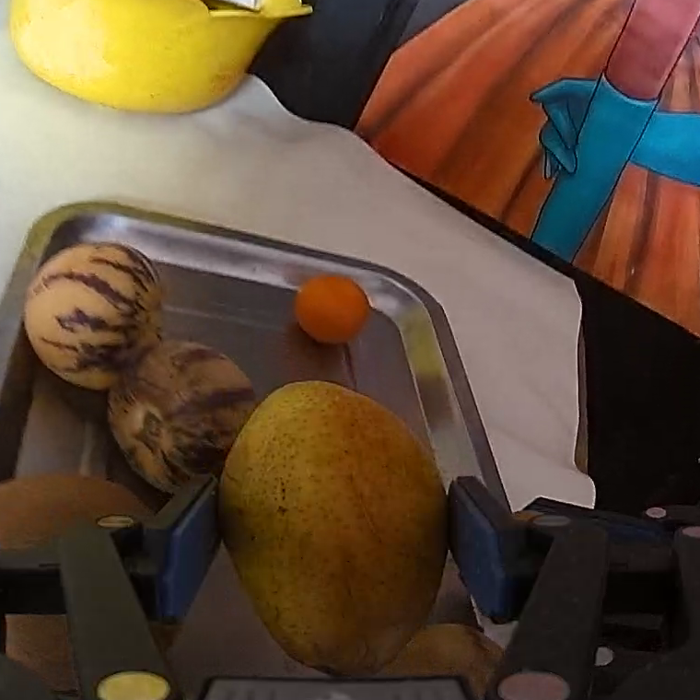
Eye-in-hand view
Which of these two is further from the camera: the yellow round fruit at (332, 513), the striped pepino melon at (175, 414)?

The striped pepino melon sits farther back.

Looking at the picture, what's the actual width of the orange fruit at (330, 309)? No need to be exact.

That'd be about 3 cm.

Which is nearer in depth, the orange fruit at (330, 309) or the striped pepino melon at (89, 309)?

I'd say the striped pepino melon.

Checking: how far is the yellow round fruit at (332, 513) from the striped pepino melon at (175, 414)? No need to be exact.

Around 9 cm, point to point.

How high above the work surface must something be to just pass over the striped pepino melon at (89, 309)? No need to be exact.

It reaches 5 cm.

